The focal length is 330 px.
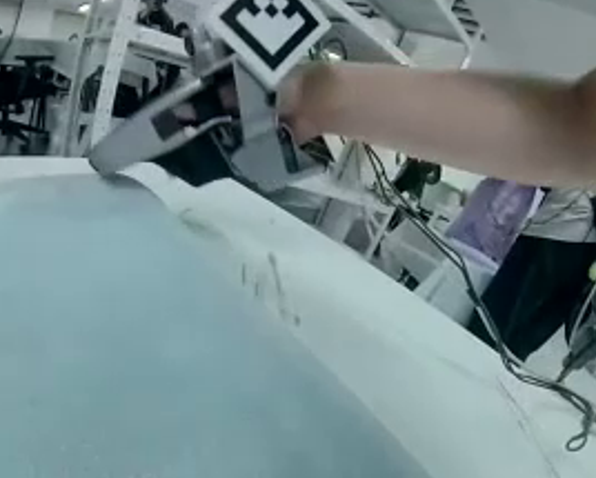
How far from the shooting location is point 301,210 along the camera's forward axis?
118.36 inches

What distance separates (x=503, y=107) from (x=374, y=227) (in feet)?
7.794

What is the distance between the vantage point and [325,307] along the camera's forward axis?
0.899 feet

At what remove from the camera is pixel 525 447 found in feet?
0.608

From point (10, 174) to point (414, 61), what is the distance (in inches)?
108.81

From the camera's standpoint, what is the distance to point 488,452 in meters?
0.168

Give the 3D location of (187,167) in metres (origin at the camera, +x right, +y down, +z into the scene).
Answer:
(-0.097, -0.066, 0.306)

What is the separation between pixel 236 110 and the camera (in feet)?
0.837

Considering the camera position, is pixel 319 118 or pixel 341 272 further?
pixel 341 272

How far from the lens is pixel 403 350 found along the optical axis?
254 millimetres

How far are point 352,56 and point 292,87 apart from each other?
2.138 m

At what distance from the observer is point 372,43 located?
1703 mm

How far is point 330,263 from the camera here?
1.251 feet

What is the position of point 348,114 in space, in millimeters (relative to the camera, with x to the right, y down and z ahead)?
(41, -106, 292)

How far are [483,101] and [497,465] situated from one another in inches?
10.64

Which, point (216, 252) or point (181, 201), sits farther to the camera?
point (181, 201)

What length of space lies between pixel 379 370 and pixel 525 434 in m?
0.138

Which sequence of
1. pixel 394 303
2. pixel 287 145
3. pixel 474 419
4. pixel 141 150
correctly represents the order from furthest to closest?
1. pixel 394 303
2. pixel 287 145
3. pixel 141 150
4. pixel 474 419

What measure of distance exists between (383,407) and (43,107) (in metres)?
3.226

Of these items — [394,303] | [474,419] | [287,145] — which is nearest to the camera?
[474,419]

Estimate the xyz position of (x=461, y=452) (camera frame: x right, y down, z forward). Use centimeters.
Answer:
(10.2, 12.3, 16.1)

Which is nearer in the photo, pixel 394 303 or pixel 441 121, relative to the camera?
pixel 441 121

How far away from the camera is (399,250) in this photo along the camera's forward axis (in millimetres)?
1904
